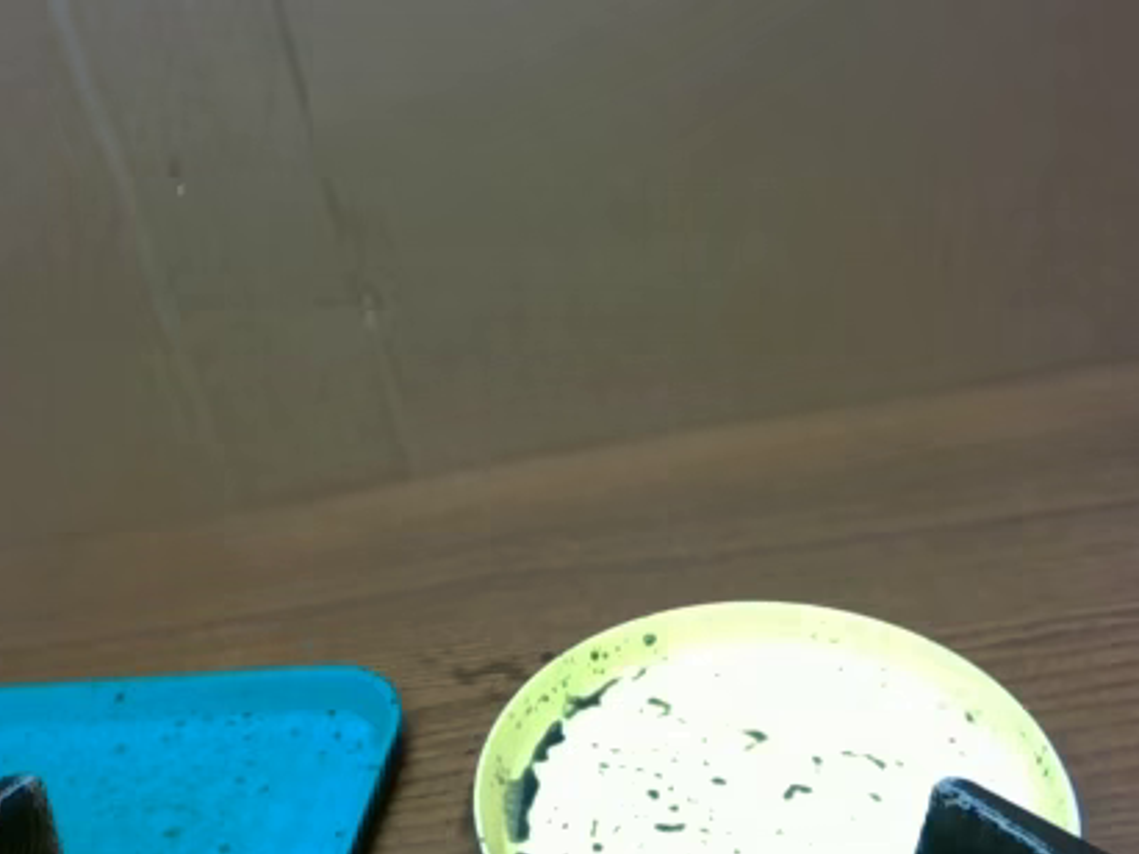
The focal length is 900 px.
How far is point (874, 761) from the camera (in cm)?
30.9
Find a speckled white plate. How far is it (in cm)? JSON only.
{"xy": [721, 750], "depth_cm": 32.7}
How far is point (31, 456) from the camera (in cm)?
67.6
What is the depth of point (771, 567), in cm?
44.5
